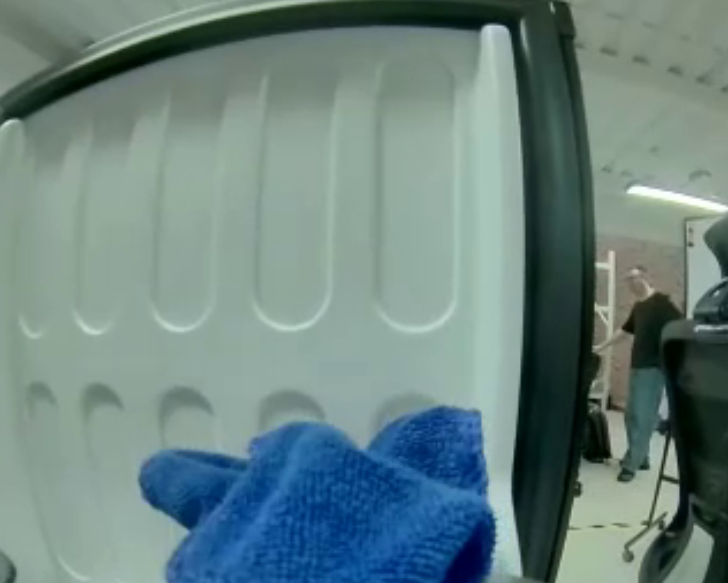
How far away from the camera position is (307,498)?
0.055 m

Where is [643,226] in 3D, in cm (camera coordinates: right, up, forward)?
(277.3, 80.1, 302.4)

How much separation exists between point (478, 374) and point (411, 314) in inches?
1.65

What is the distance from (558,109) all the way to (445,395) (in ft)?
0.523

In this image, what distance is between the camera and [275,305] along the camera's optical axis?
0.169 meters

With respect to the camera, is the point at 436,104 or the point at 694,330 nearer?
the point at 436,104

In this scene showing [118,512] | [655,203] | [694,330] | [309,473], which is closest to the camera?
[309,473]

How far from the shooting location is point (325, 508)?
0.054 m

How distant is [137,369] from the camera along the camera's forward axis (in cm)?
17.0

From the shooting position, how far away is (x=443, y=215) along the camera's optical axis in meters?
0.169

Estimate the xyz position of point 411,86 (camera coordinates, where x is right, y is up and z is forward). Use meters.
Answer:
(0.023, 0.107, 0.176)

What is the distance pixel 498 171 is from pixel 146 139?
0.189 meters

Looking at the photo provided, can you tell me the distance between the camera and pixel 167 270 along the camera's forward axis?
175mm

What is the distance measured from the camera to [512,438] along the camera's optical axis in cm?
13.4

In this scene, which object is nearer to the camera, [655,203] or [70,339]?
[70,339]

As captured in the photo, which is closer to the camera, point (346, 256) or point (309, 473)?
point (309, 473)

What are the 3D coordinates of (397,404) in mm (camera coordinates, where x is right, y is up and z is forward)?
(16, -53, 158)

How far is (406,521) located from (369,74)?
0.199m

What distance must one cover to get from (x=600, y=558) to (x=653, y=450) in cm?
154.0

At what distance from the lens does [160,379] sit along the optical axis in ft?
0.552

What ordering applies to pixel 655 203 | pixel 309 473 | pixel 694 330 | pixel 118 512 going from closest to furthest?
pixel 309 473
pixel 118 512
pixel 694 330
pixel 655 203

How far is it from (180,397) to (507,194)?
0.187 meters

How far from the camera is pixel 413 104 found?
0.577 ft
